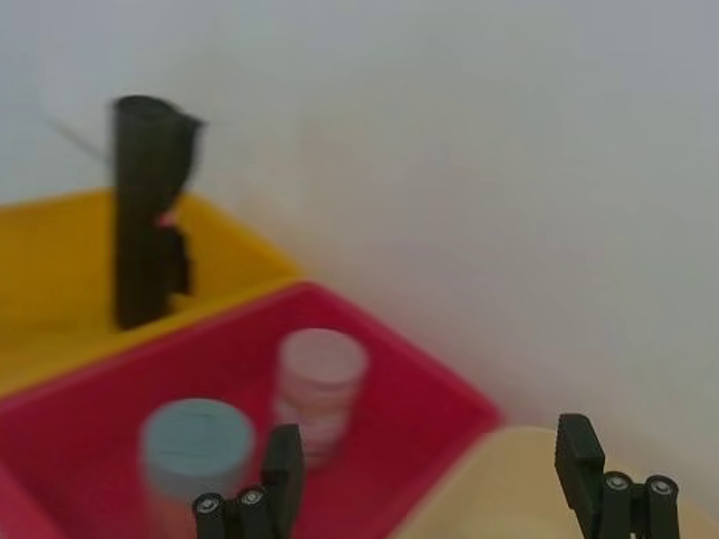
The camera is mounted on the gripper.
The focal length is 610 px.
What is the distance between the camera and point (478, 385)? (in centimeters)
about 43.3 cm
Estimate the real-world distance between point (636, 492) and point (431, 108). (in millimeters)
about 310 mm
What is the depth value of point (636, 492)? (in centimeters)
about 14.4 cm
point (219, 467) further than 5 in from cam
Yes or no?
yes
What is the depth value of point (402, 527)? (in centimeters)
about 27.0 cm
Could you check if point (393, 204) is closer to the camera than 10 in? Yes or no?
no
